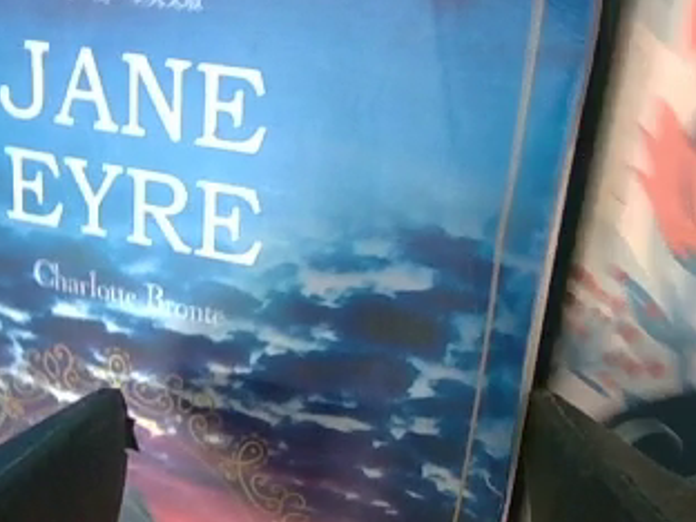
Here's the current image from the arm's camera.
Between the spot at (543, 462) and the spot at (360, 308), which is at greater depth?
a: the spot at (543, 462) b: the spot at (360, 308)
b
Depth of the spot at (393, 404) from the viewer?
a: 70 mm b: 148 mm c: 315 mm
b
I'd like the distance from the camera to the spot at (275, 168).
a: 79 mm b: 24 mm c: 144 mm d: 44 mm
c
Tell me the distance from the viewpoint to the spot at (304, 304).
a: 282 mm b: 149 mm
b
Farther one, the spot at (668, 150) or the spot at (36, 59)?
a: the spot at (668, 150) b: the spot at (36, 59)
b
